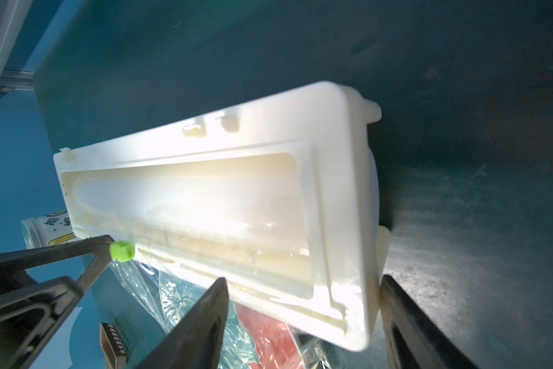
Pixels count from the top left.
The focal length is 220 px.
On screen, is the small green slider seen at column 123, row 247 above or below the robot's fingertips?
The small green slider seen at column 123, row 247 appears above the robot's fingertips in the picture.
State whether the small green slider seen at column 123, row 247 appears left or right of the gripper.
Looks like left.
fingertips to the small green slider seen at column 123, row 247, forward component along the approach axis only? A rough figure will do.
6 cm along the approach axis.
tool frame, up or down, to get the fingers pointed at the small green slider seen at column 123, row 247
Shift down.
